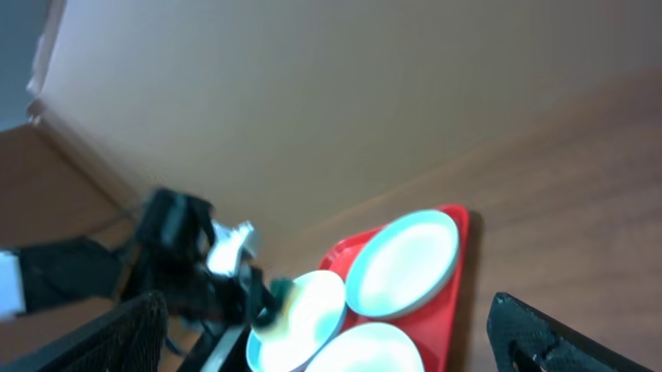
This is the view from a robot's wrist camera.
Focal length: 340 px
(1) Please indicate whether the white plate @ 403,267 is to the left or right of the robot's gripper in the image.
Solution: right
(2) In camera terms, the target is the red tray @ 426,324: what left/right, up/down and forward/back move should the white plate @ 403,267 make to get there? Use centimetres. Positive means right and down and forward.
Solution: 0.2, 3.8, -10.3
